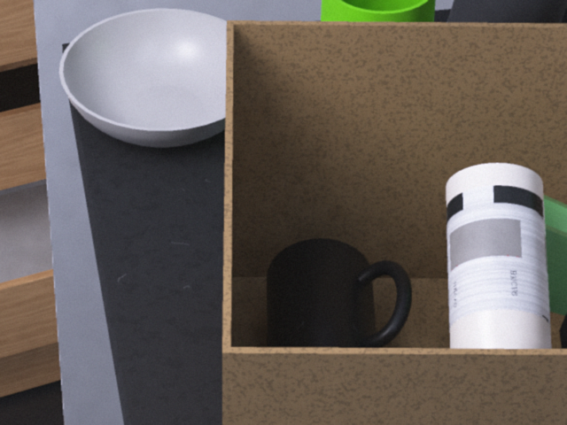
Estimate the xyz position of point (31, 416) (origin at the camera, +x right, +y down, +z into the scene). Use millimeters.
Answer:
(-329, 267, 2589)

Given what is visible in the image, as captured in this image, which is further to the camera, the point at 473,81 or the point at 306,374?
the point at 473,81

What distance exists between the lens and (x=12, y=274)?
259.2cm

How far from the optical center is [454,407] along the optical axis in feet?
3.48

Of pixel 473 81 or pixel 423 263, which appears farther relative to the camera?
pixel 423 263

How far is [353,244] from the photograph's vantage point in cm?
137.9

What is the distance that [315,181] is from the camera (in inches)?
52.80

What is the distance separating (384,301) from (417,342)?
4.5 cm

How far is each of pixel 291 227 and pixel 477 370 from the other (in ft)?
1.14

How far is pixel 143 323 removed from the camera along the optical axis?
1.36 metres

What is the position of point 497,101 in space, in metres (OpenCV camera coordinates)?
(0.140, -0.073, 1.299)

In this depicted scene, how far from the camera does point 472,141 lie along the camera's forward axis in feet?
4.33

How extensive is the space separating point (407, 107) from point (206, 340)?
0.21 m

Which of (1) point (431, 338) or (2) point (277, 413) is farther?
(1) point (431, 338)

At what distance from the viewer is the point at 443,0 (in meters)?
1.91

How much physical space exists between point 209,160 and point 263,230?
147 millimetres

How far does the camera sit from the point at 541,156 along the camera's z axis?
132.9 centimetres
